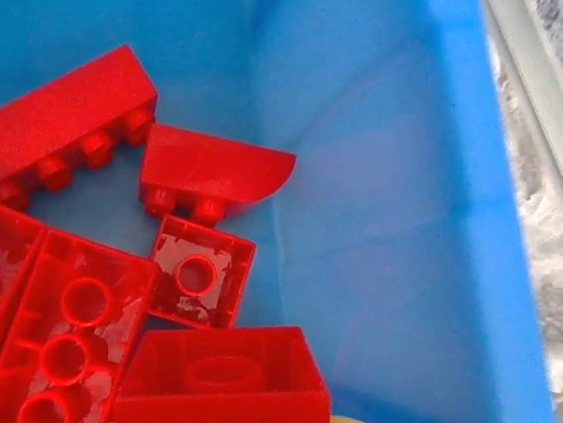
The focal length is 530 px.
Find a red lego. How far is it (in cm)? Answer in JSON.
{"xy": [26, 146], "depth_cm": 15.5}
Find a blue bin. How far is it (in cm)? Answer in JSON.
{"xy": [323, 41], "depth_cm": 14.3}
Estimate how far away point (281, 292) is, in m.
0.194
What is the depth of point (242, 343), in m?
0.103
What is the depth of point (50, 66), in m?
0.190
